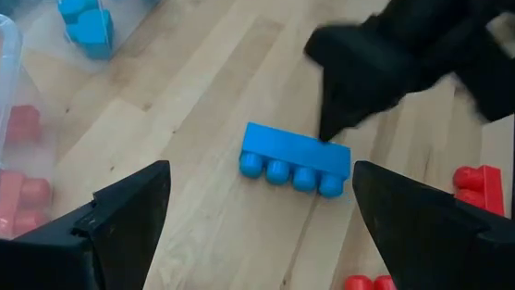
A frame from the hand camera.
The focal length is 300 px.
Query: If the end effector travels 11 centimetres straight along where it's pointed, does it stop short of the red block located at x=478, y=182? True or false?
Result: true
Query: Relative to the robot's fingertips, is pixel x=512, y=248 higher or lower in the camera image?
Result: lower
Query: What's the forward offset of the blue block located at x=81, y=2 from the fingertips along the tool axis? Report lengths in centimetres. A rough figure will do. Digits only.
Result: 27
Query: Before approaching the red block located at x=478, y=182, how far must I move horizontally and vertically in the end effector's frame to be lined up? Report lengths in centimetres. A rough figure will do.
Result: 29 to the right and 13 down
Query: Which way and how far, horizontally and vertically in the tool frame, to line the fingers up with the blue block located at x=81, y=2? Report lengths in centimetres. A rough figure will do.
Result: 18 to the left and 7 up
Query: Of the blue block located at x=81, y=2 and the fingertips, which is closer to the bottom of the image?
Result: the fingertips
